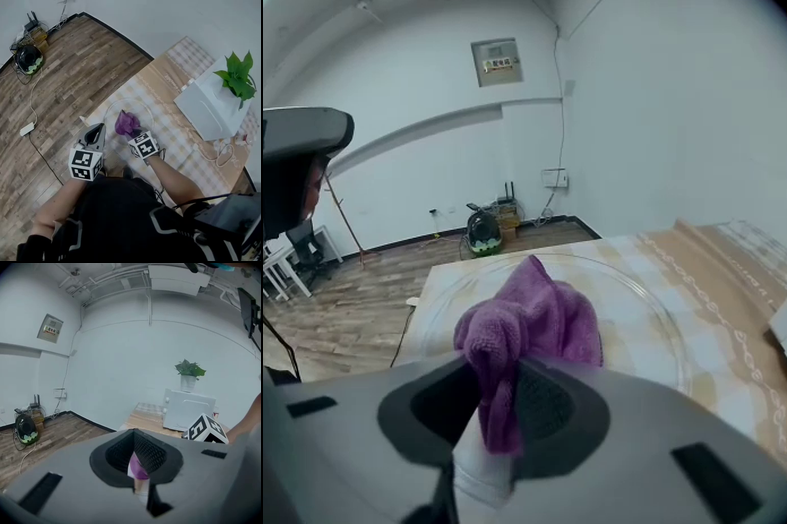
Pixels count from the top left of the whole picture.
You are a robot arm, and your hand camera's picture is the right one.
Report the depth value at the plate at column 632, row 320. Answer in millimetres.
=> about 159 millimetres
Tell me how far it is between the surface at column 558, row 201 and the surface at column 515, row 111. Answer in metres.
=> about 1.161 metres
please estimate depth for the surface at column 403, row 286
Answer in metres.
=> about 1.379 metres
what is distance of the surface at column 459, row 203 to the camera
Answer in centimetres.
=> about 200.5 centimetres
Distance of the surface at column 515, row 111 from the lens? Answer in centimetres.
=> about 150.3 centimetres
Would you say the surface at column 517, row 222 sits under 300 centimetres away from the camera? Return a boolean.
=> true
